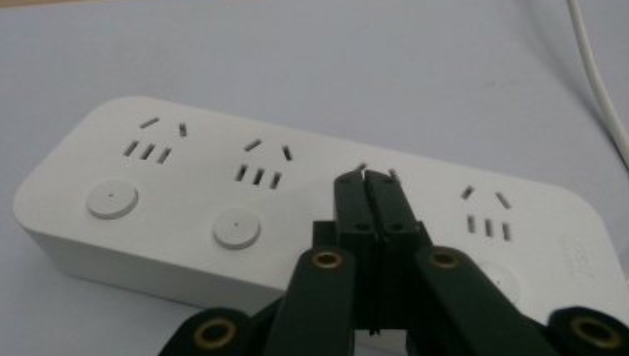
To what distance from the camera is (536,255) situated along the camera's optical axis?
0.120 m

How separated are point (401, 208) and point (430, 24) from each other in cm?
24.5

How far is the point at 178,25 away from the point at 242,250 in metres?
0.197

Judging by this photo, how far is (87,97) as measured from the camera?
0.196 m

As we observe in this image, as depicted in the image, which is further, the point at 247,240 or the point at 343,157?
the point at 343,157

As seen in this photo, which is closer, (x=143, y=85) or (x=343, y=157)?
(x=343, y=157)

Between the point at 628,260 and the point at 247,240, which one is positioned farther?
the point at 628,260

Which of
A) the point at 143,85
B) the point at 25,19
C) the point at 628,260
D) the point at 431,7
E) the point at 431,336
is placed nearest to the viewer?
the point at 431,336

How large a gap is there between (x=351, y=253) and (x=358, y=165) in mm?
69

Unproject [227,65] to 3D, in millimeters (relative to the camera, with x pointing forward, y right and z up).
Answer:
(224, -53, 69)

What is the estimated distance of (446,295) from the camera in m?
0.061

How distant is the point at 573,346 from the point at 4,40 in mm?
299

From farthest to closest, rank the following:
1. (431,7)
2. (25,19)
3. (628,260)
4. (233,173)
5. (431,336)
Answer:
1. (431,7)
2. (25,19)
3. (628,260)
4. (233,173)
5. (431,336)

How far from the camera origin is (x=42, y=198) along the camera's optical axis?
0.386 ft

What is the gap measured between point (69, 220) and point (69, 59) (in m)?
0.147

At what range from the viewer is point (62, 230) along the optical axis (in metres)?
0.112

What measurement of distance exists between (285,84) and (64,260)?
143 millimetres

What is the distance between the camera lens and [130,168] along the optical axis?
0.422 ft

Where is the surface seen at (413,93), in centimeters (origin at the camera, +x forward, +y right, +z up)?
(22.2, 6.1, 5.2)

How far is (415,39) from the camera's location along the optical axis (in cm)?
26.5

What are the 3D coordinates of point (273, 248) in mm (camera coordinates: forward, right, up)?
(114, -13, -22)

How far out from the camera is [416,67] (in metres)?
0.241

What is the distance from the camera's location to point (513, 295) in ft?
0.357
